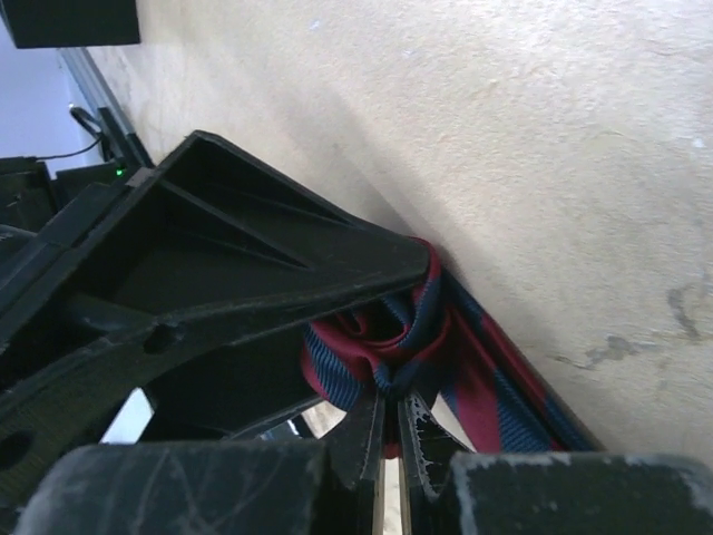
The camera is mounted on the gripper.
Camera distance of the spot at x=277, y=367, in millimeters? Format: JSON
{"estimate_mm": 183}
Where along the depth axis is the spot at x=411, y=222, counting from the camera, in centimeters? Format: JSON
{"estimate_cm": 16.8}
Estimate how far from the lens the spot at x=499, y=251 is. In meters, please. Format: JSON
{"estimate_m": 0.138}
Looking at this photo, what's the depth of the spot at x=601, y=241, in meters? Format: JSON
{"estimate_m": 0.110}
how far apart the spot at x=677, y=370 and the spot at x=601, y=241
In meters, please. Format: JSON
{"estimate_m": 0.034}
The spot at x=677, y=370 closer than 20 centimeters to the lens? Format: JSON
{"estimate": true}
